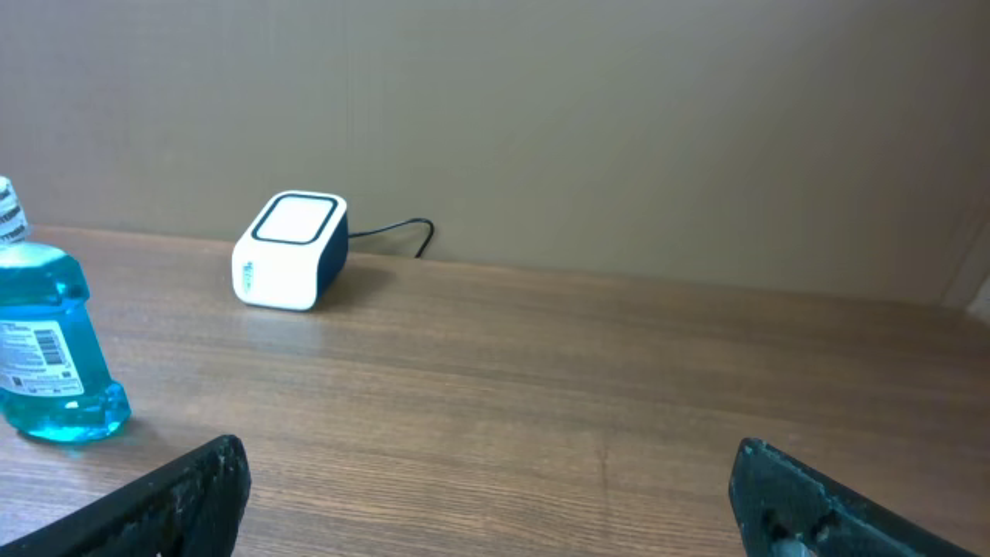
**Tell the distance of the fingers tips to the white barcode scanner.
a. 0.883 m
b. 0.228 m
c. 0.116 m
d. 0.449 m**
d

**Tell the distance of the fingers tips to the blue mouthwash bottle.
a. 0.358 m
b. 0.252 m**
a

